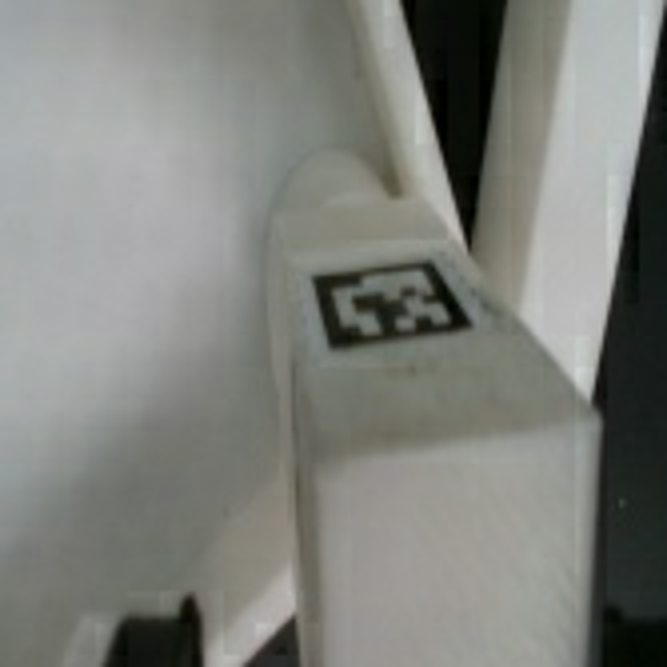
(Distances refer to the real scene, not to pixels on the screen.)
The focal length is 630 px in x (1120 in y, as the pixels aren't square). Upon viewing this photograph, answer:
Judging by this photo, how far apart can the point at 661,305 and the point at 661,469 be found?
29mm

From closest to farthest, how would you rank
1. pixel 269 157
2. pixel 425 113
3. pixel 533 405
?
pixel 533 405 < pixel 425 113 < pixel 269 157

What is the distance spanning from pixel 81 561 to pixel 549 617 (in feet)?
0.393

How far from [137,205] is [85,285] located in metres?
0.016

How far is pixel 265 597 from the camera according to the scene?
0.136m

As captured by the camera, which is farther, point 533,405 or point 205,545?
point 205,545

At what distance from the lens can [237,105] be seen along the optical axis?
0.142m

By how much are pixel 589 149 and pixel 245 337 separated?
8.0cm

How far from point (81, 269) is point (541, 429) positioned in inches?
4.27

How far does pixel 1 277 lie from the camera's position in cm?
14.1

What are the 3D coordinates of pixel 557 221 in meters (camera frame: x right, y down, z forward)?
(0.047, -0.013, 0.130)

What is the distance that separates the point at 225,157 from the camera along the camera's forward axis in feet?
0.471

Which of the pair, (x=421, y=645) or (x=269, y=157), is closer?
(x=421, y=645)

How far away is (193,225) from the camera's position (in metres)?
0.145

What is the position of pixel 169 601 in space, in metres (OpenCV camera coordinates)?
(-0.041, 0.038, 0.161)

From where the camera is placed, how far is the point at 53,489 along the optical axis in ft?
0.499

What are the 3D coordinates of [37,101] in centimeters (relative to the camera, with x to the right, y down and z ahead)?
(-6.2, -2.7, 13.5)

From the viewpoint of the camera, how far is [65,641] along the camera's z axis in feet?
0.525

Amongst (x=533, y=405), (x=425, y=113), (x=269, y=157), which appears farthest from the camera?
(x=269, y=157)

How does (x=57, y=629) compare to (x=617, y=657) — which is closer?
(x=617, y=657)

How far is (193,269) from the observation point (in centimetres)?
14.7

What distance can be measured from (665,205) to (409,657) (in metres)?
0.130

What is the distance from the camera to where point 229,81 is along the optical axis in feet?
0.461
